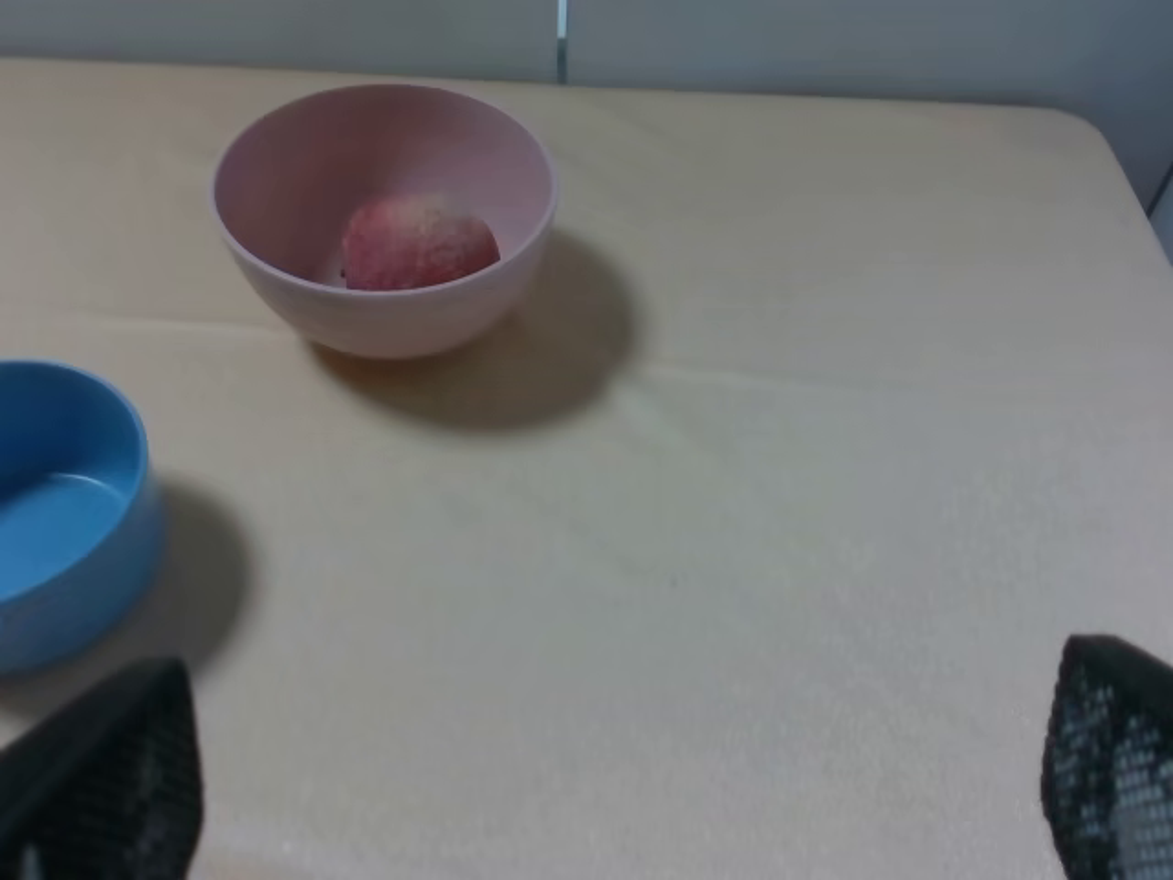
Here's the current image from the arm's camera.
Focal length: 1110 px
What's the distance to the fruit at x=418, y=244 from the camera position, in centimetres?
47.7cm.

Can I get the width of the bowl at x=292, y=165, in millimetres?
About 148mm across.

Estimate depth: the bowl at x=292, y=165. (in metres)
Approximately 0.529m.

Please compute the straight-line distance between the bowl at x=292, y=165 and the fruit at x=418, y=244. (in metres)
Roughly 0.096m.

